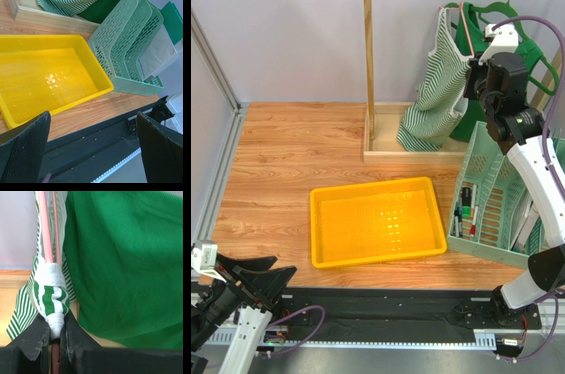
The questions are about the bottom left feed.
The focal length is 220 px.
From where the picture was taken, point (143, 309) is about 12 inches away.
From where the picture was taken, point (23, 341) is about 3 inches away.
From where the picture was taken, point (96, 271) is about 15 inches away.
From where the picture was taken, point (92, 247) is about 13 inches away.
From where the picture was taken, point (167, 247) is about 9 inches away.
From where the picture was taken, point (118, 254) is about 12 inches away.
